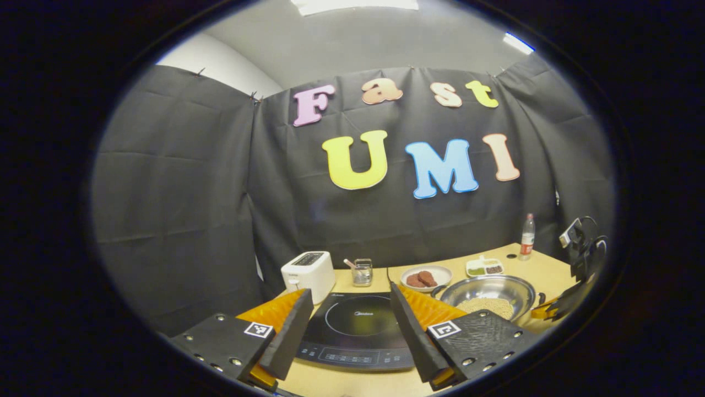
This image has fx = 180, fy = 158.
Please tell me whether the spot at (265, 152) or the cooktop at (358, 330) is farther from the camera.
The spot at (265, 152)
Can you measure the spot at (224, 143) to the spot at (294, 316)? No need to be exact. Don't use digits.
One hundred twelve centimetres
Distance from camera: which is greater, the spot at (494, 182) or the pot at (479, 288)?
The spot at (494, 182)
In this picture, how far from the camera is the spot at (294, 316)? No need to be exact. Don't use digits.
Nine centimetres
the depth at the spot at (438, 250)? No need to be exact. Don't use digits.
Eighty centimetres
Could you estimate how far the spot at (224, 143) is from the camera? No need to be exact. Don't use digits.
Eighty centimetres
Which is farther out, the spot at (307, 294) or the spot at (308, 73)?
The spot at (308, 73)
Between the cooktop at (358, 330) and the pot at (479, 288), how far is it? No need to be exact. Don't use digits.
Forty centimetres
